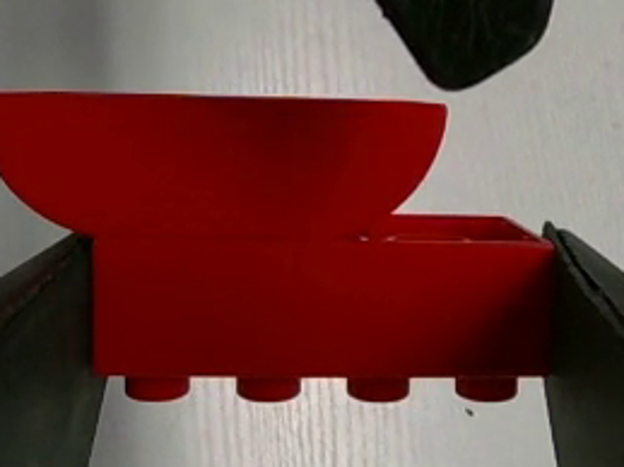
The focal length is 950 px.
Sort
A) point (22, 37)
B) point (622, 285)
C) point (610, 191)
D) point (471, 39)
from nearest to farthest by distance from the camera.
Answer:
point (471, 39) < point (622, 285) < point (22, 37) < point (610, 191)

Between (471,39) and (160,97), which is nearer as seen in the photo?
(471,39)

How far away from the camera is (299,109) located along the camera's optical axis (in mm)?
129

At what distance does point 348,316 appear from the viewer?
0.131 m

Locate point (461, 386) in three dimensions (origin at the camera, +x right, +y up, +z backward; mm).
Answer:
(22, -22, -137)

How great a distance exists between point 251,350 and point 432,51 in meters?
0.054

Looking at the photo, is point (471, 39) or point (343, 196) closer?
point (471, 39)

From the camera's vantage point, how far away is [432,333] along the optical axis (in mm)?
132

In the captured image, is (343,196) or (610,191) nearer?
(343,196)

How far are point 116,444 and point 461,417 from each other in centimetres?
11.4

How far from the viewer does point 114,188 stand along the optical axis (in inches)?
5.06

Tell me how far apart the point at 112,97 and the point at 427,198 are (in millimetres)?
215

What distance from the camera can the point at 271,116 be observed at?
0.128 m

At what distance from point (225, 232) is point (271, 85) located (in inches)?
7.86

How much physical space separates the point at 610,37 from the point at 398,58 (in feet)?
0.297

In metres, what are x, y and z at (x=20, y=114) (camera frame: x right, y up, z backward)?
(-0.039, 0.016, -0.127)

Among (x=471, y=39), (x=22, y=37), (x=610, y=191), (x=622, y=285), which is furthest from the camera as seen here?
(x=610, y=191)

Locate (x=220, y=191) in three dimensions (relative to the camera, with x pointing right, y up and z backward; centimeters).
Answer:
(-1.2, 0.6, -12.9)

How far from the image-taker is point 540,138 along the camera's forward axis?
1.136 ft

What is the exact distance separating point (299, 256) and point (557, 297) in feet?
0.120

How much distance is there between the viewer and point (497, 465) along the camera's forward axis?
12.87 inches

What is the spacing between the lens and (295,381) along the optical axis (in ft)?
0.442

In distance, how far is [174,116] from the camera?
128mm
